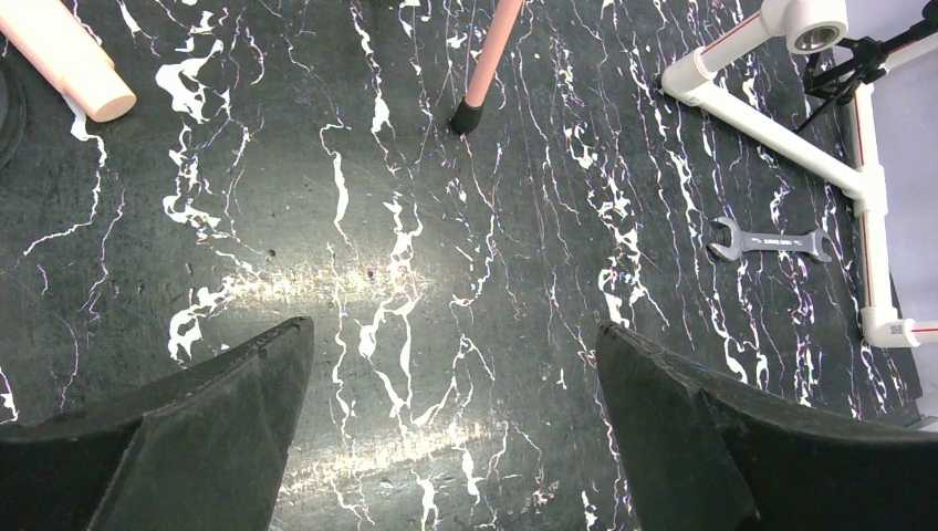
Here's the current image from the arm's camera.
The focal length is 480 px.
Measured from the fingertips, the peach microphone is 253 millimetres away.
